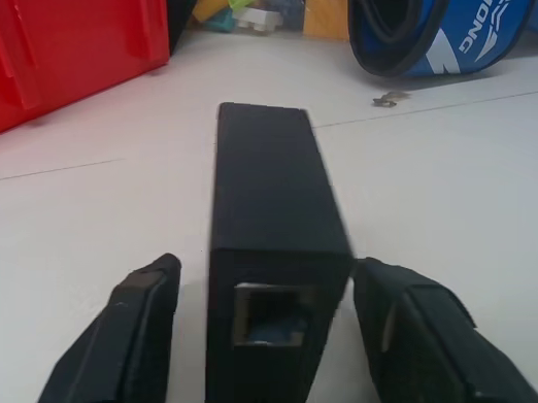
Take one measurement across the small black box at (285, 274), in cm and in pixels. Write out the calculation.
Physical size ≈ 2.2 cm
Edge pixels: (209, 271), (347, 277)
Apparent size = √((347 − 209)² + (277 − 271)²) = 138 px
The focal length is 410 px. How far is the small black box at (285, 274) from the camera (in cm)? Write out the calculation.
Distance = focal length × physical size ÷ apparent size = 410 × 2.2 ÷ 138 = 6.5 cm
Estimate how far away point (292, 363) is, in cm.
7.1
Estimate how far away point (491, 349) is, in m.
0.06
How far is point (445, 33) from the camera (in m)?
0.22
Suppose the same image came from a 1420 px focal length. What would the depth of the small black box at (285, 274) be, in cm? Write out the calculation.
Distance = focal length × physical size ÷ apparent size = 1420 × 2.2 ÷ 138 = 22.6 cm
